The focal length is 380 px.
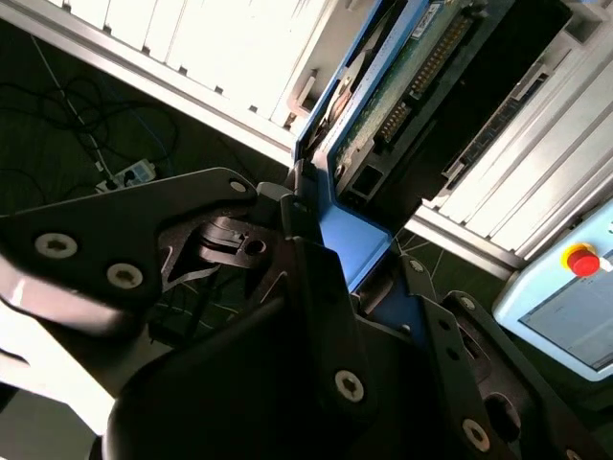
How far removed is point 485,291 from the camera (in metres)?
1.58

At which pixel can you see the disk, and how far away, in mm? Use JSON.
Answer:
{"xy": [411, 85], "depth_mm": 115}

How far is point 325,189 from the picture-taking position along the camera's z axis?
5.38 inches

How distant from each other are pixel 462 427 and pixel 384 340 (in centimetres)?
2.5

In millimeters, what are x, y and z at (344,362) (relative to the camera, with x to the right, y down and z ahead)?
(7, 25, 70)

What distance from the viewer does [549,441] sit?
8.2cm

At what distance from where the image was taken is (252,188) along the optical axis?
112mm

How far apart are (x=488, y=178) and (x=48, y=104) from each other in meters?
1.38

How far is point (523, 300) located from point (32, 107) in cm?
150.1

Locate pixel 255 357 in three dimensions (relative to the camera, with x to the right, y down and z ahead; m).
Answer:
(-0.009, 0.024, 0.070)

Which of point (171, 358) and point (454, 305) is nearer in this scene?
point (171, 358)

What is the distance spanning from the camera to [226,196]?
0.10 m

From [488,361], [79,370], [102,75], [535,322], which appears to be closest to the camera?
[79,370]

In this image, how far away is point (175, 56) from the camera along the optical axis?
0.38m

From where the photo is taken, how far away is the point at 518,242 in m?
0.47

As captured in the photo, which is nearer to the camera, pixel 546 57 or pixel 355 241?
pixel 355 241

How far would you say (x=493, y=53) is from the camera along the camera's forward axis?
0.10 metres

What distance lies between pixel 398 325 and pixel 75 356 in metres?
0.08
